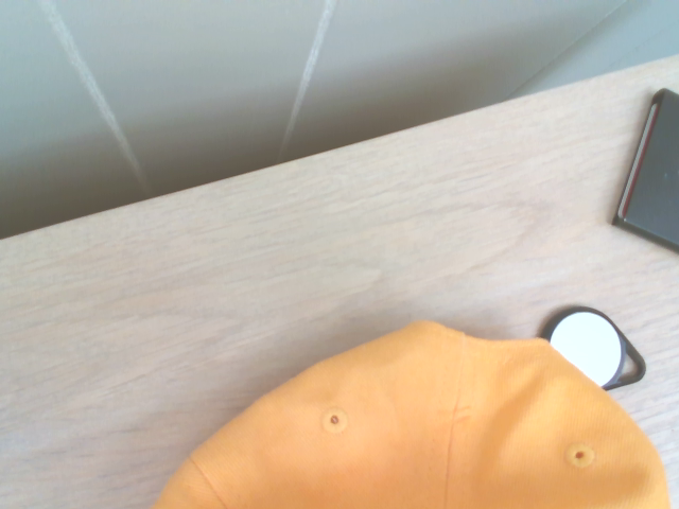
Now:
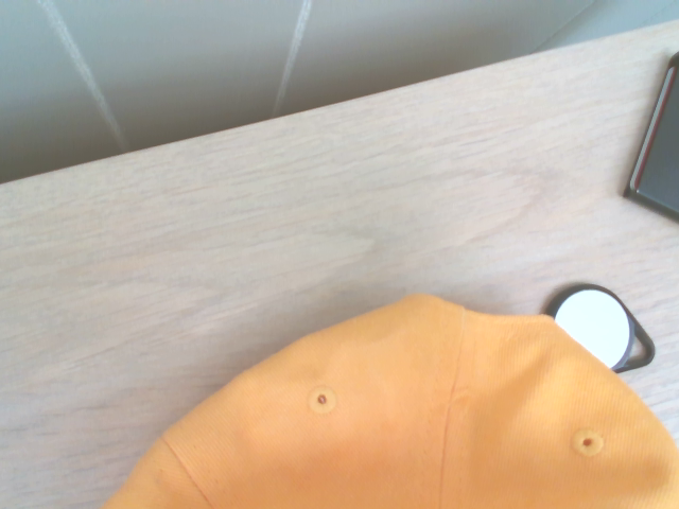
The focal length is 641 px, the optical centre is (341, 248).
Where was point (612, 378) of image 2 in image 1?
[601, 395]
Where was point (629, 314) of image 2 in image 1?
[620, 334]
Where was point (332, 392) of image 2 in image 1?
[344, 413]
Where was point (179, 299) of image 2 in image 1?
[203, 329]
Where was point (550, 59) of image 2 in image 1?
[540, 100]
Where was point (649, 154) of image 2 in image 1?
[635, 185]
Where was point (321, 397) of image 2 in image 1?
[334, 417]
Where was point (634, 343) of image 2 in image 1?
[626, 360]
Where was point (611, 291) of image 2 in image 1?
[603, 312]
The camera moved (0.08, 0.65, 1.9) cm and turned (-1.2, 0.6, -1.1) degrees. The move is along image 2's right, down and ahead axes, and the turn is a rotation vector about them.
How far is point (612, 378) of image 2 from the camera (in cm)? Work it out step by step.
Match in image 1: (601, 395)
Lens distortion: small
Corrected for the turn = (601, 395) rotated by (1.2, -0.6, 1.1) degrees = (589, 385)
Disparity in x = 589 - 612 = -23 px
Pixels from centre = 589 - 341 = 248 px
Depth = (focal length × move right - pixels from centre × move ahead) / disparity = (641 × 0.08 - 248 × 1.9) / (-23) = (51.28 - 471.2) / (-23) = -419.92 / (-23) = 18.3 cm
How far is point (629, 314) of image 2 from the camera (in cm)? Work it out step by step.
Match in image 1: (620, 334)
Lens distortion: small
Corrected for the turn = (620, 334) rotated by (1.2, -0.6, 1.1) degrees = (610, 325)
Disparity in x = 610 - 629 = -19 px
Pixels from centre = 610 - 341 = 269 px
Depth = (focal length × move right - pixels from centre × move ahead) / disparity = (641 × 0.08 - 269 × 1.9) / (-19) = (51.28 - 511.1) / (-19) = -459.82 / (-19) = 24.2 cm
